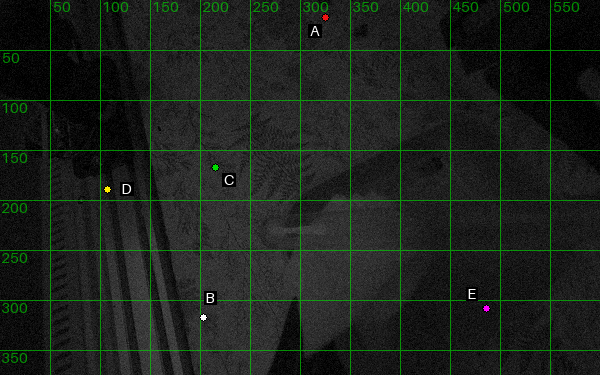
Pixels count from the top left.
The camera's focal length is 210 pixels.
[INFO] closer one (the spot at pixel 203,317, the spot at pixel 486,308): the spot at pixel 486,308
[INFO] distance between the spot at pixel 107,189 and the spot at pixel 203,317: 20.6 cm
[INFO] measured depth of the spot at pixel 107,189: 27.8 cm
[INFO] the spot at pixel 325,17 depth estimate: 37.0 cm
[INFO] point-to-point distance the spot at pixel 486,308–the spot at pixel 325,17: 43.9 cm
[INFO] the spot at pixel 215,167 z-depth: 28.1 cm
